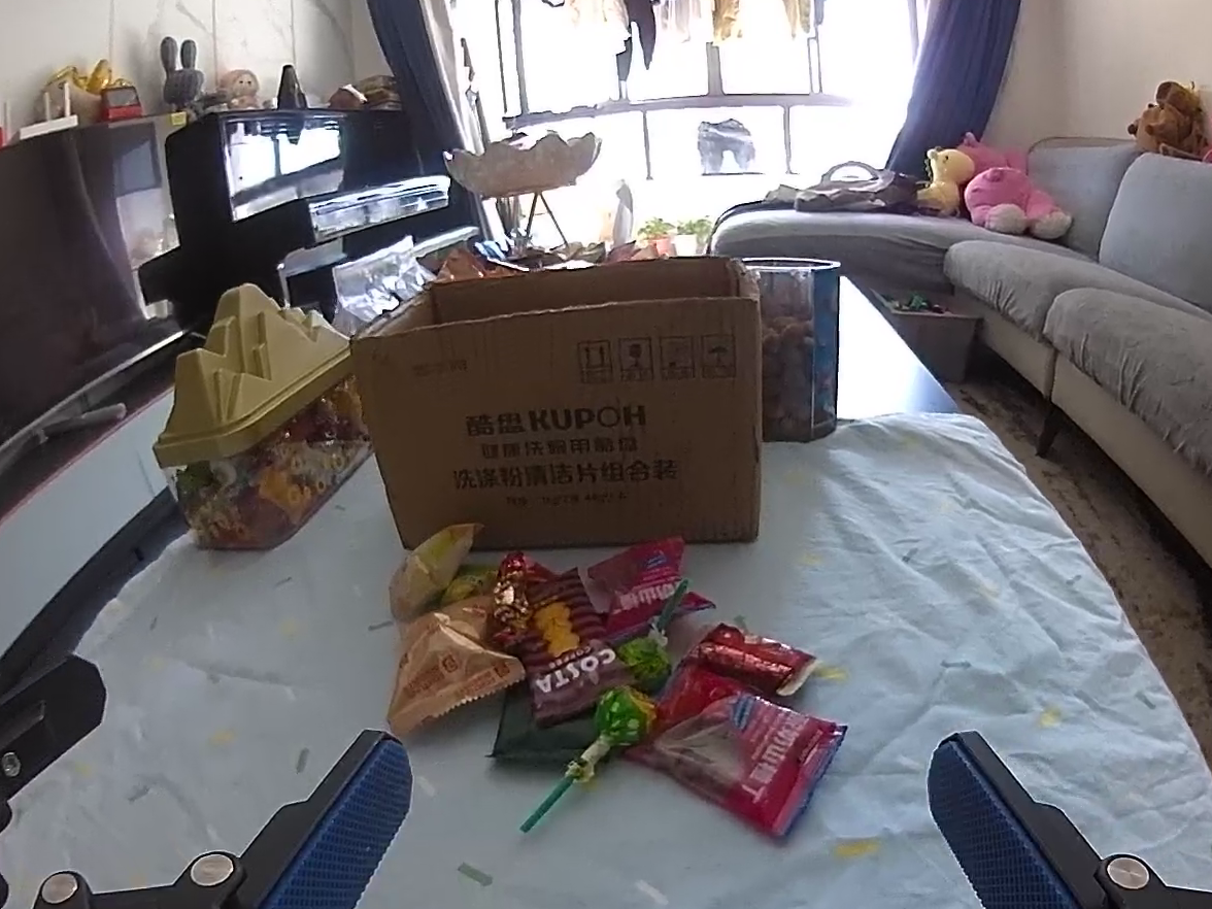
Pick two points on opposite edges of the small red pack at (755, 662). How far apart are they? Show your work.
Real span ≈ 5.1 cm
Opposite edges: (700, 640), (805, 682)
Span in the image = √((805 − 700)² + (682 − 640)²) = 113 px
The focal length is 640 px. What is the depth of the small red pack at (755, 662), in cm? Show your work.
Depth = focal length × real span / span in the image = 640 × 5.1 / 113 = 28.9 cm
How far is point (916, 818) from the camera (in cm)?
21.6
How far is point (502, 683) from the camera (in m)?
0.271
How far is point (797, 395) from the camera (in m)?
0.472
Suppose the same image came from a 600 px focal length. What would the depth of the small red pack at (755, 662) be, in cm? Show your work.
Depth = focal length × real span / span in the image = 600 × 5.1 / 113 = 27.1 cm
